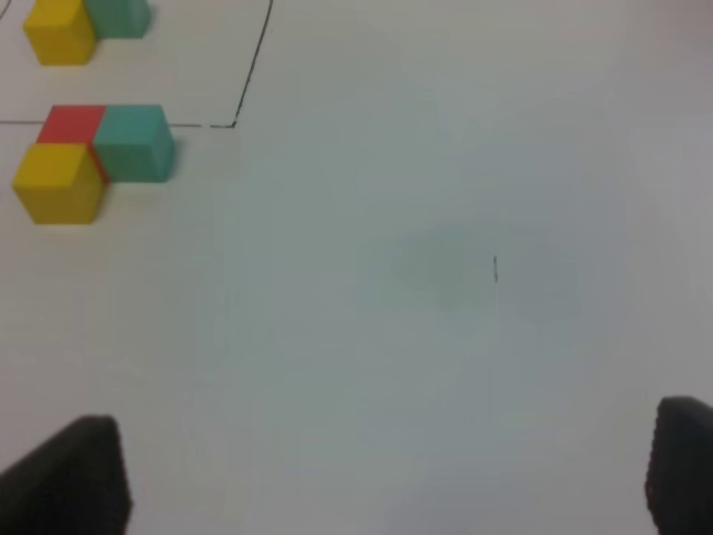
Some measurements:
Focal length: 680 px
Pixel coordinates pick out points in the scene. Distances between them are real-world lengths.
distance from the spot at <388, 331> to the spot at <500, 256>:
0.094 meters.
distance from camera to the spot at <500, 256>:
0.445 meters.
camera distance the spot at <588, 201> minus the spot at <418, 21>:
-0.143 meters.
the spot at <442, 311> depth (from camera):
0.419 meters.
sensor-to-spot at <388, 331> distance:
0.412 meters.
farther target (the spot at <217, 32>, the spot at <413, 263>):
The spot at <217, 32>.
